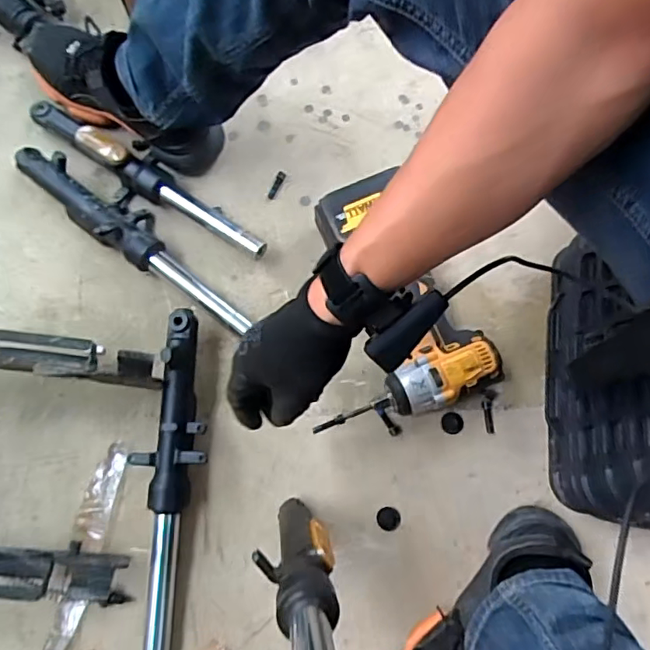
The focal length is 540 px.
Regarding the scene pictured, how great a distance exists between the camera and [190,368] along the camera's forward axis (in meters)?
0.59

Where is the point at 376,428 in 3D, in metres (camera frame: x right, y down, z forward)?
(0.058, 0.116, 0.605)

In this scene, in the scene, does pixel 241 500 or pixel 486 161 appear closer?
pixel 486 161

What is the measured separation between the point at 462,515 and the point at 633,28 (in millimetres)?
481

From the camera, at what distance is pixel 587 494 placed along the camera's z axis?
52.5 cm

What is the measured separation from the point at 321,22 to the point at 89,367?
15.97 inches

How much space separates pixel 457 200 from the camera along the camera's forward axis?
1.035ft

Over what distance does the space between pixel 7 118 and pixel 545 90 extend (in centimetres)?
71.1

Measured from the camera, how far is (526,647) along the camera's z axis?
41.1 centimetres

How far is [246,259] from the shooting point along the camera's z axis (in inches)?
25.79

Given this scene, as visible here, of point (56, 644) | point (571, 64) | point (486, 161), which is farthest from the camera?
point (56, 644)

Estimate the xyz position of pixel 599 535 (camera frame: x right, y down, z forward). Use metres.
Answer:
(0.278, 0.213, 0.542)

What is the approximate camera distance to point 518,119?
0.28 meters

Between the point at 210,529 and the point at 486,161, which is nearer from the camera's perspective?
the point at 486,161

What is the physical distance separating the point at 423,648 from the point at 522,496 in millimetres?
190

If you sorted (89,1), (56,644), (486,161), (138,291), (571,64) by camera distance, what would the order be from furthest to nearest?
(89,1)
(138,291)
(56,644)
(486,161)
(571,64)

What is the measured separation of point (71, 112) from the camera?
0.69 m

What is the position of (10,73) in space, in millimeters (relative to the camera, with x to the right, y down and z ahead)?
(-432, -345, 737)

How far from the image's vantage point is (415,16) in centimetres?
34.2

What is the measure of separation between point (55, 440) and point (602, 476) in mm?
573

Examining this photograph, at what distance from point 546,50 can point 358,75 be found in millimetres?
509

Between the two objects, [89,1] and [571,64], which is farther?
[89,1]

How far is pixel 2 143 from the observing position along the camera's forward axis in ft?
2.30
